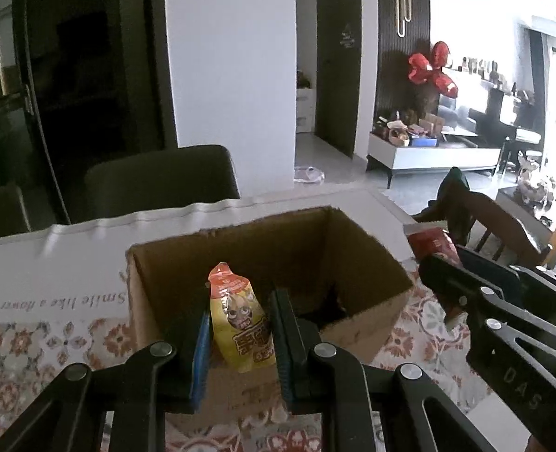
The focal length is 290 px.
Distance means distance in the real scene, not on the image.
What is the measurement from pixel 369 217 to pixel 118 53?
1365 mm

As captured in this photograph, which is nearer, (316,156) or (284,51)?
(284,51)

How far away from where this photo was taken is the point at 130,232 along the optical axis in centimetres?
52.4

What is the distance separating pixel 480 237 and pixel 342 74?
104.65 inches

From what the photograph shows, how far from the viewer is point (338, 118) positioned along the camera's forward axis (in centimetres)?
299.4

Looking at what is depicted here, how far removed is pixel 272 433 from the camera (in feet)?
0.81

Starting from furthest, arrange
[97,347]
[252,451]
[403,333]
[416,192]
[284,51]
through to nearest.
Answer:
1. [416,192]
2. [284,51]
3. [403,333]
4. [97,347]
5. [252,451]

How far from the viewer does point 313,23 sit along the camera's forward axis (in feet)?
9.37

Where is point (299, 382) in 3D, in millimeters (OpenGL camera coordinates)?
(7, -43, -71)

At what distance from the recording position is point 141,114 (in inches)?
49.52

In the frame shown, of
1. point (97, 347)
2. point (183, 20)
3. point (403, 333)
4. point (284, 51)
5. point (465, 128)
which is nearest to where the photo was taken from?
point (97, 347)

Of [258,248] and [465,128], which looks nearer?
[258,248]

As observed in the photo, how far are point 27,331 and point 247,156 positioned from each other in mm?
1267

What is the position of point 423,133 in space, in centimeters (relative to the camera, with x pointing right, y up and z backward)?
(133.6, 81.9, -224.4)

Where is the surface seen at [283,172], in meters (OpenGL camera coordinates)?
(0.031, 0.291, -1.548)

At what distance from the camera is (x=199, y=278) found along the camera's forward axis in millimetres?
303

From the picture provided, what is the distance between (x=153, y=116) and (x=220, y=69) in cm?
42.7

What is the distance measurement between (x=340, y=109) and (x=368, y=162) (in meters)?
0.76

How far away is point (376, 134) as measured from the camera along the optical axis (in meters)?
2.36

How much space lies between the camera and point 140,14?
94.3 centimetres

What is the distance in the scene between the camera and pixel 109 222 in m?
0.55

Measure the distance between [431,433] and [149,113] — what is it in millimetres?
1520
